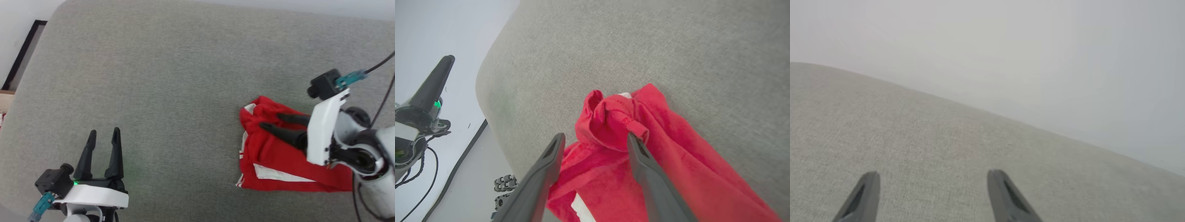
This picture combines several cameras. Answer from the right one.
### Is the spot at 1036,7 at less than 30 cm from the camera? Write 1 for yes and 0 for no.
0

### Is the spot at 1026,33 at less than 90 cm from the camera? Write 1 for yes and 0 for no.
1

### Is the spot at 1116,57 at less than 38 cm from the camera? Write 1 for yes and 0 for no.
0

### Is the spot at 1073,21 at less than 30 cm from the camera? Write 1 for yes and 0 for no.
0

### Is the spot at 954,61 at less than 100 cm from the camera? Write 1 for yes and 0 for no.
1

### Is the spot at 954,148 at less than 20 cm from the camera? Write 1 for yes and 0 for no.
0

